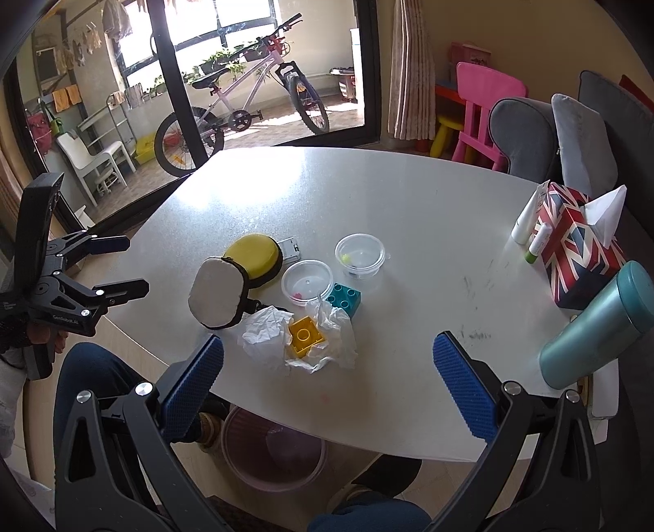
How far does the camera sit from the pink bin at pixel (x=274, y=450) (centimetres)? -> 51.5 centimetres.
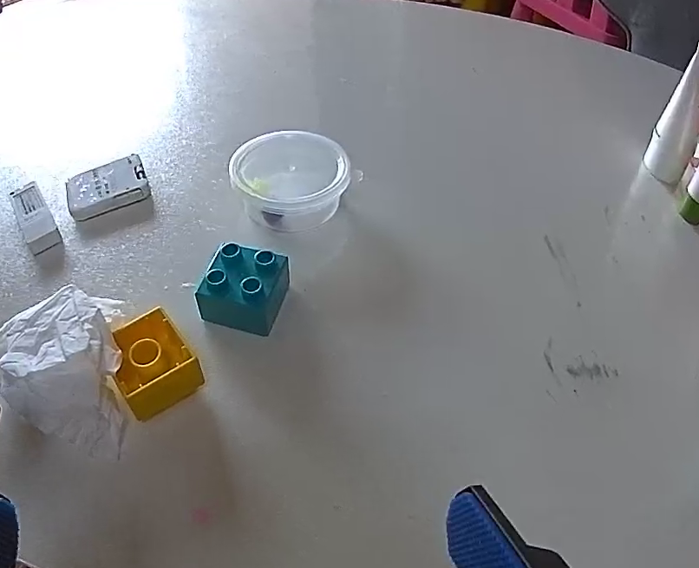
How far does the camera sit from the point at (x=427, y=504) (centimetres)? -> 18.4 centimetres.
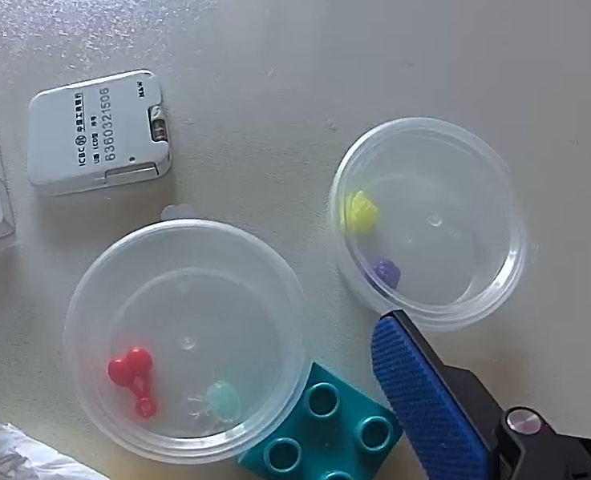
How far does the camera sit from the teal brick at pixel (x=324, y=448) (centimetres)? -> 11.3 centimetres.
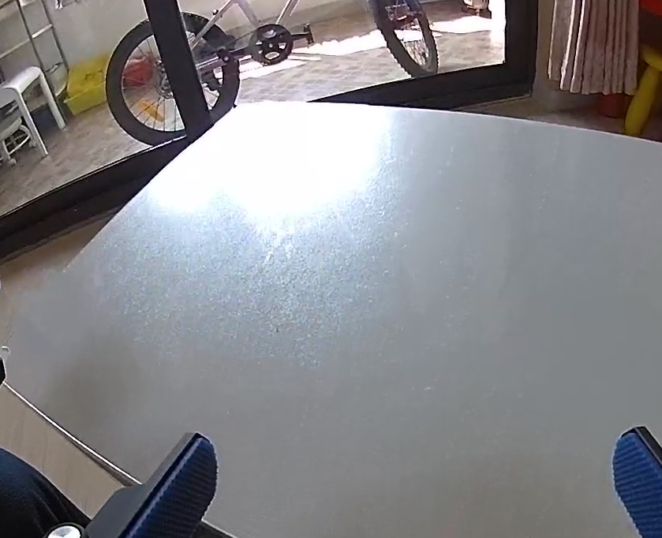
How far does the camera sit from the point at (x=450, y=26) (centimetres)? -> 226.7 centimetres.
